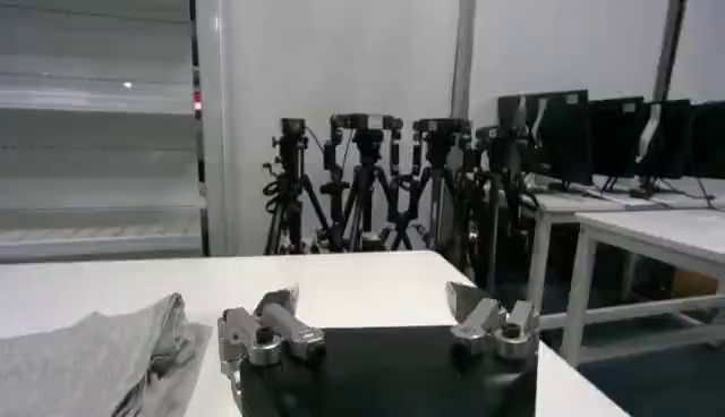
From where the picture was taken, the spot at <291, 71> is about 160 cm away.
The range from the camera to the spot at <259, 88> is 157 cm.
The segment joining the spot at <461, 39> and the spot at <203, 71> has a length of 118 cm.
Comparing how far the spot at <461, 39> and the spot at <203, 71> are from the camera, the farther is the spot at <461, 39>.
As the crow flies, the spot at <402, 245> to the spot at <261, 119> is 80 cm.
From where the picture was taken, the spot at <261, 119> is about 160 cm away.
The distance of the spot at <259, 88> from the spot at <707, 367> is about 222 cm.
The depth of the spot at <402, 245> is 149 cm.
